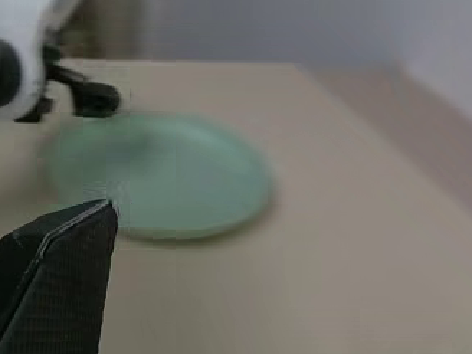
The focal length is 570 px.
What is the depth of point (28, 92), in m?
0.399
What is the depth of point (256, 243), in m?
0.469
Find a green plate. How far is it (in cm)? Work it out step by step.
Position in the image: (183, 177)
Endpoints: (49, 176), (269, 176)
Size in pixels = 269 − 49 = 220 px
Actual size ≈ 20.3 cm
Depth = focal length × actual size / size in pixels = 570 × 20.3 / 220 = 52.6 cm
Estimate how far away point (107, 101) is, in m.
0.530
